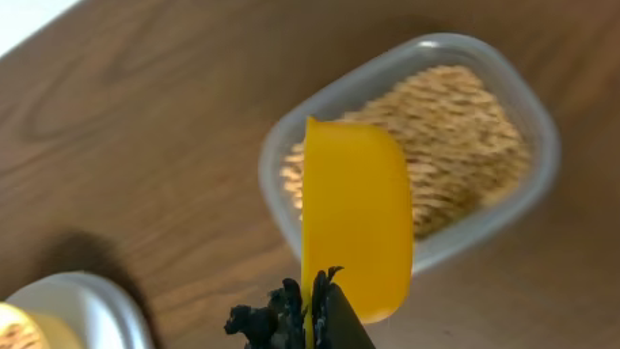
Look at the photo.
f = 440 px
The spot at (402, 261) has a depth from the camera of 126 mm.
The 3D distance between the spot at (447, 230) and the spot at (46, 122) comes to 388 mm.
The range from the camera to the spot at (447, 230) is 246 mm.
Between the spot at (167, 329) and the spot at (46, 122), the nearer to the camera turns out to be the spot at (167, 329).
Between the spot at (140, 212) and the spot at (417, 322), the one more in the foreground is the spot at (417, 322).
